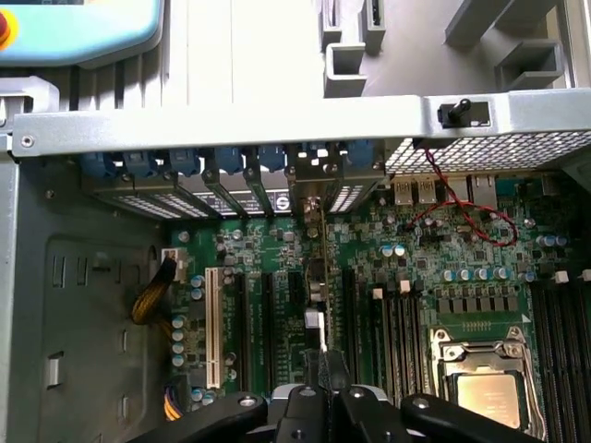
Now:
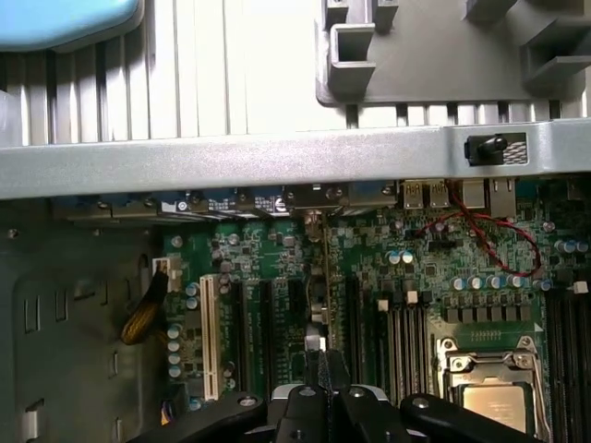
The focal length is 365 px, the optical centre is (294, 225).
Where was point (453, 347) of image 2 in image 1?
[446, 337]
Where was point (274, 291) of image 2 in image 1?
[275, 283]
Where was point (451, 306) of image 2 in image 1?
[442, 298]
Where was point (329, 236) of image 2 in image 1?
[326, 231]
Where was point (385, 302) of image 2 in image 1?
[379, 290]
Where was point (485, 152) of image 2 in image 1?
[454, 116]
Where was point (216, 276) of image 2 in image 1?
[220, 268]
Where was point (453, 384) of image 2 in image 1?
[447, 373]
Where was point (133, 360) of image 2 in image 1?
[140, 343]
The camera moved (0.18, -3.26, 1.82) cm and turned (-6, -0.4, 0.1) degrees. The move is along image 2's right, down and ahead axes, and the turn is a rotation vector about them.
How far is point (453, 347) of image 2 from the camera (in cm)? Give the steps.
In image 1: (446, 337)
Lens distortion: small
Without the rotation = (446, 337) rotated by (6, 0.4, -0.1) degrees = (445, 296)
Disparity in y = 296 - 347 = -51 px
Pixels from centre = 296 - 225 = 71 px
Depth = (focal length * move down - pixels from centre * move ahead) / disparity = (365 * (-3.26) - 71 * 1.82) / (-51) = (-1189.9 - 129.22) / (-51) = -1319.12 / (-51) = 25.9 cm
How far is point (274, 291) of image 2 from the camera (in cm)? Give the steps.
In image 1: (275, 283)
Lens distortion: small
Without the rotation = (275, 283) rotated by (6, 0.4, -0.1) degrees = (278, 244)
Disparity in y = 244 - 291 = -47 px
Pixels from centre = 244 - 225 = 19 px
Depth = (focal length * move down - pixels from centre * move ahead) / disparity = (365 * (-3.26) - 19 * 1.82) / (-47) = (-1189.9 - 34.58) / (-47) = -1224.48 / (-47) = 26.1 cm
